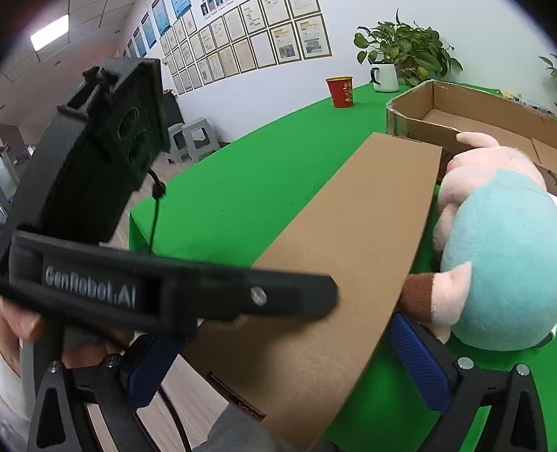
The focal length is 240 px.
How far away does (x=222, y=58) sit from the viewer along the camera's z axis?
6.217ft

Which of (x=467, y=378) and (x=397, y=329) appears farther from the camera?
(x=397, y=329)

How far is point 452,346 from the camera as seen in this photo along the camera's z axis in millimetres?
119

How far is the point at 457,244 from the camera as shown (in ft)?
0.335

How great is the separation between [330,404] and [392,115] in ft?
0.982

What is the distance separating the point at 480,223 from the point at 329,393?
0.109m

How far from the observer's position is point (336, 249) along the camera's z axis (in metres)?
0.134

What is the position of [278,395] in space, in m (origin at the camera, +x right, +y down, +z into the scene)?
(-0.001, 0.071, 0.084)

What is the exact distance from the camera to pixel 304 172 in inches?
13.56

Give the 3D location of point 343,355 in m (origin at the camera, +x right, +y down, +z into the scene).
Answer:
(0.028, 0.056, 0.092)

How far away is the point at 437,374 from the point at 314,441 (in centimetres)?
5.5

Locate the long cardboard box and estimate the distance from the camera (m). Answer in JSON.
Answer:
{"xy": [348, 264], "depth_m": 0.125}

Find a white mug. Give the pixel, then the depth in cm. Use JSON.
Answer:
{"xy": [384, 77], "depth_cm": 66.6}

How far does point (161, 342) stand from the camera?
81mm

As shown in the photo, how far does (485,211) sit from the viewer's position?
91 mm

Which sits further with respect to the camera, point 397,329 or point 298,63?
point 298,63

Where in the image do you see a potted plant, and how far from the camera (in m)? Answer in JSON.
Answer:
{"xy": [410, 54], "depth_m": 0.731}

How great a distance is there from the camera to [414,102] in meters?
0.333

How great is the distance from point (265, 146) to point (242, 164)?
7.3 centimetres

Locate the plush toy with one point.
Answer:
(509, 257)

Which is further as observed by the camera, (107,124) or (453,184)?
(453,184)
